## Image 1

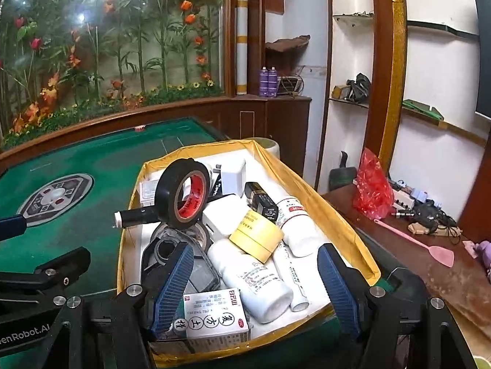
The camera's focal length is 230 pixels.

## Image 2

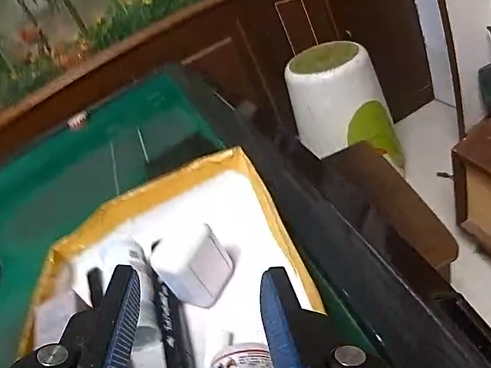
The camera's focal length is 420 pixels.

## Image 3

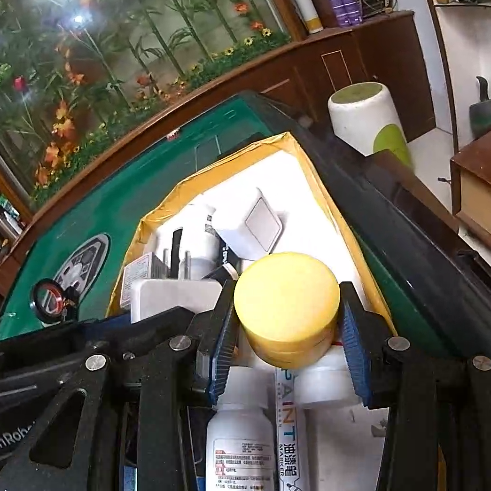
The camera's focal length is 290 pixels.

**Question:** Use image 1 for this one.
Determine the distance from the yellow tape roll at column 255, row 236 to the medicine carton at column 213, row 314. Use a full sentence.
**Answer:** Measured in 3D, the distance from the yellow tape roll at column 255, row 236 to the medicine carton at column 213, row 314 is 7.8 centimetres.

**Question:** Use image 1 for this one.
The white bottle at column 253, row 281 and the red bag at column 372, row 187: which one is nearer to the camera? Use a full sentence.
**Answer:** Of the white bottle at column 253, row 281 and the red bag at column 372, row 187, the one in front from the camera's view is the white bottle.

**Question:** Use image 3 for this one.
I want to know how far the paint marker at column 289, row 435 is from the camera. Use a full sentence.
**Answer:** The camera depth at the paint marker at column 289, row 435 is 11.2 centimetres.

